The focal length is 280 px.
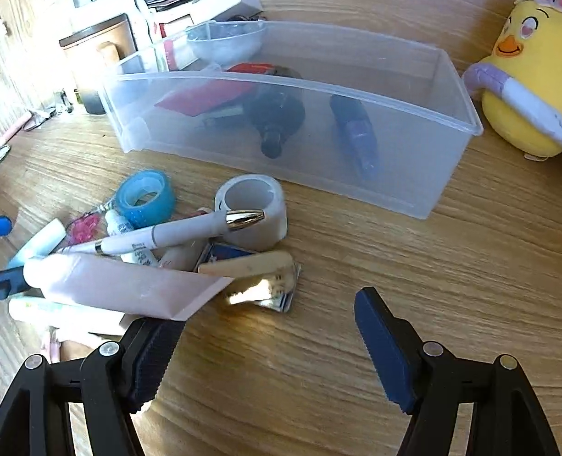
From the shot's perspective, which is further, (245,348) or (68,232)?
(68,232)

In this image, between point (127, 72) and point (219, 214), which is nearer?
point (219, 214)

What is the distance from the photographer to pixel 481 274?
0.137 m

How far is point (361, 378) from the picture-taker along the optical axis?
111 mm

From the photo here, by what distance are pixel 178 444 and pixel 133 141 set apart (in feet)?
0.739

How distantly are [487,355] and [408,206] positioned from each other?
10.1 centimetres

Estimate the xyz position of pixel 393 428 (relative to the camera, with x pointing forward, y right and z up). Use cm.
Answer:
(9.4, 5.0, -8.7)

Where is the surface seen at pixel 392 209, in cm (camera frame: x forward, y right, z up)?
(16.9, 7.0, 1.1)

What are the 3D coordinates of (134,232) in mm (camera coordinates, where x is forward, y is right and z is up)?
(131, -75, -2)

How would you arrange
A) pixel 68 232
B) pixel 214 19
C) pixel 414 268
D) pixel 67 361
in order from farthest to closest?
1. pixel 214 19
2. pixel 68 232
3. pixel 414 268
4. pixel 67 361

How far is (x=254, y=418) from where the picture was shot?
0.331 feet

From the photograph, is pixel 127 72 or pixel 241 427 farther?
pixel 127 72

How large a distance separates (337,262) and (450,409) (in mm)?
104

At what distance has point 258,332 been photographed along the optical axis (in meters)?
0.126

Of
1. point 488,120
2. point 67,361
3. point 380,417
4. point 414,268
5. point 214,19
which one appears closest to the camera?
point 67,361

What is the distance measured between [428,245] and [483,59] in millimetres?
296

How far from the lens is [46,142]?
0.852 feet

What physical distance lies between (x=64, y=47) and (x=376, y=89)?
0.346m

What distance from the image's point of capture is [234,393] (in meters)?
0.108

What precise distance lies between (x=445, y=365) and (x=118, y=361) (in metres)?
0.094

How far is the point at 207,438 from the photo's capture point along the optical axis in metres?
0.094

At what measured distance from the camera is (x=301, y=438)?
9.5cm

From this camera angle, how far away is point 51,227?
0.152 meters
